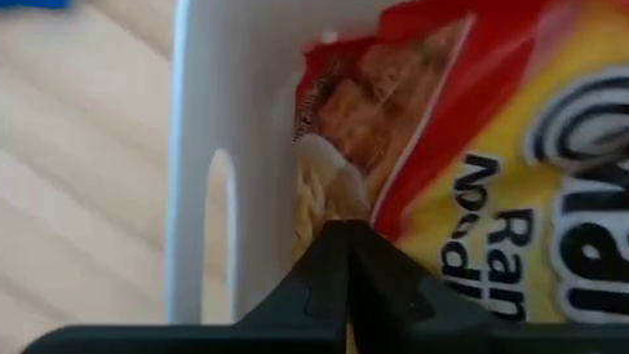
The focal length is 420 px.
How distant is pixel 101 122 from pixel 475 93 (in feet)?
0.355

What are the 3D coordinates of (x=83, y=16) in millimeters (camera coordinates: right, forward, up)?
(-70, 123, 49)

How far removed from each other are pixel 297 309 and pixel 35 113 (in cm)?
10.9

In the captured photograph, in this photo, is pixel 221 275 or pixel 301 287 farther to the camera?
pixel 221 275

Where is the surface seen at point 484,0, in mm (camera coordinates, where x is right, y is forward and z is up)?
(46, 111, 48)

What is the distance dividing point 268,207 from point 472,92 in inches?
2.60

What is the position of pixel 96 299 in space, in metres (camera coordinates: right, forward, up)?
(-0.067, 0.127, -0.037)

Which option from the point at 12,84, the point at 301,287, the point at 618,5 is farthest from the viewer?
the point at 12,84

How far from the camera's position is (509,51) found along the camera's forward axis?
108 millimetres

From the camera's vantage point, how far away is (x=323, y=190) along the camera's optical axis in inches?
4.80

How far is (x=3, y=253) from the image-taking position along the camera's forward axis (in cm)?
12.5

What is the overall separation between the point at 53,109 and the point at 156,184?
0.038m

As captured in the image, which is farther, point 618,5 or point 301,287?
point 618,5

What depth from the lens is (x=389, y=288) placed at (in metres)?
0.070

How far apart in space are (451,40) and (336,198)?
54 mm

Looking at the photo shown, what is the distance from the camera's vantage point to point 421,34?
0.381 feet

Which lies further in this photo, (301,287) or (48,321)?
(48,321)

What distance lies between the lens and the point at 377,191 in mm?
117

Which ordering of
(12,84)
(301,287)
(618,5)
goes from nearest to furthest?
(301,287), (618,5), (12,84)

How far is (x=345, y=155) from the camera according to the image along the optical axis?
120 millimetres

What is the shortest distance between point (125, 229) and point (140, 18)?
0.064 m

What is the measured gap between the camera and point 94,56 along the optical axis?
12.4cm

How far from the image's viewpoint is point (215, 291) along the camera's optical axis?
5.19 inches
